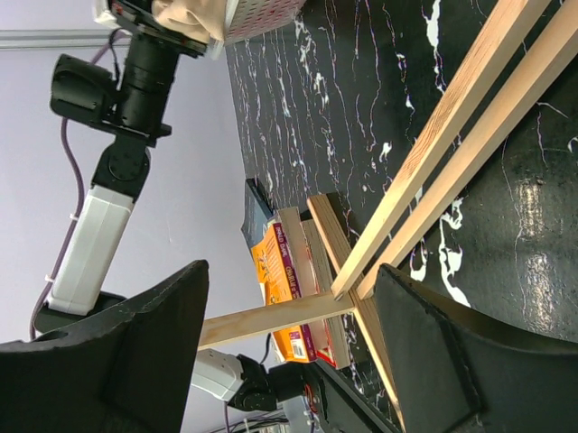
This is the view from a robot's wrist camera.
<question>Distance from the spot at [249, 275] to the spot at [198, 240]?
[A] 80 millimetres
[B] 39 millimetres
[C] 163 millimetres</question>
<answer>[C] 163 millimetres</answer>
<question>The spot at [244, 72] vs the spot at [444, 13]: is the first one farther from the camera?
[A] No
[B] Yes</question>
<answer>[B] Yes</answer>
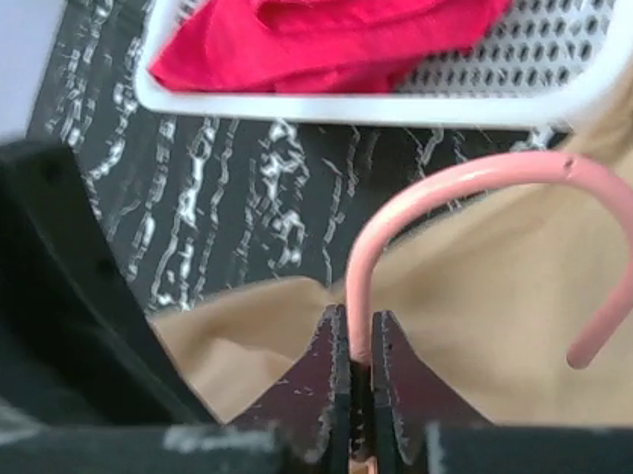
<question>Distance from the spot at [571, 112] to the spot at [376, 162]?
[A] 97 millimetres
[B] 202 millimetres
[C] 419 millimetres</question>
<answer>[B] 202 millimetres</answer>
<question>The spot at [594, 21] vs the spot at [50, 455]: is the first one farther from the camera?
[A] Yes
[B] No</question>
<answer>[A] Yes</answer>
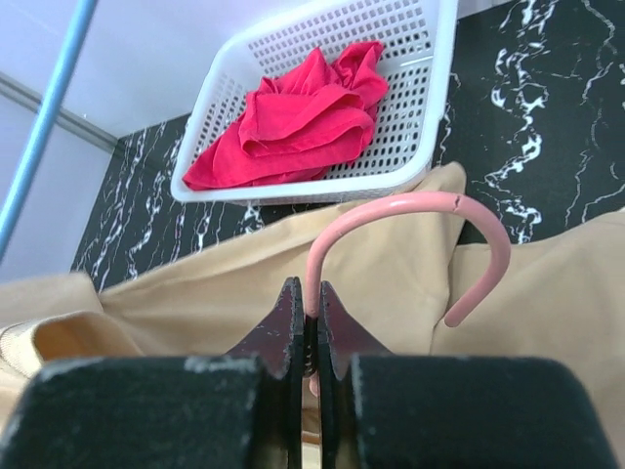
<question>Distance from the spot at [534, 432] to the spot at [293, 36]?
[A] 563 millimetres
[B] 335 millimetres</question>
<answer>[A] 563 millimetres</answer>
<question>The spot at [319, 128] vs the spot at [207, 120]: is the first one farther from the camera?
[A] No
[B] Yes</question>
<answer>[A] No</answer>
